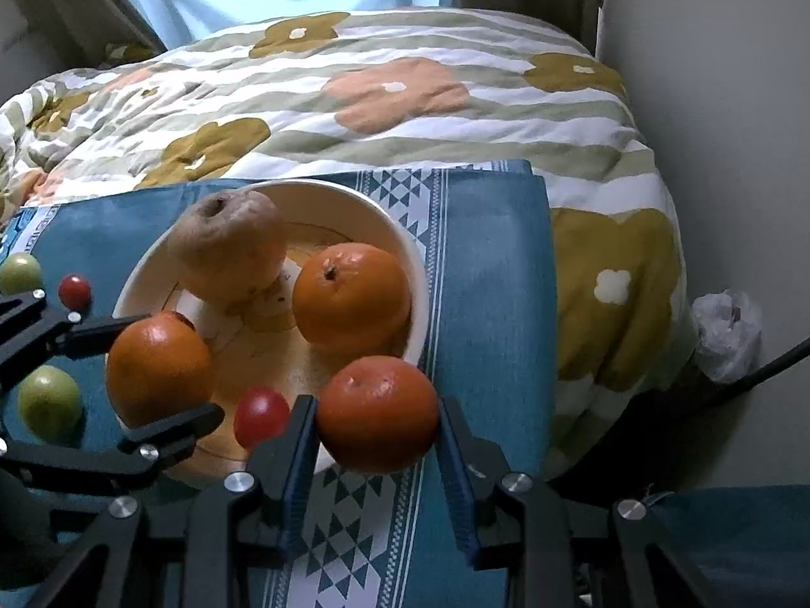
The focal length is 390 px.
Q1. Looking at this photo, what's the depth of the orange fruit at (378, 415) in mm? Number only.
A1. 99

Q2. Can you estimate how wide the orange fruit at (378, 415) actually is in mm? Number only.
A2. 34

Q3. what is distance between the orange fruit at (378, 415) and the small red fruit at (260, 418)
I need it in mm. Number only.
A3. 98

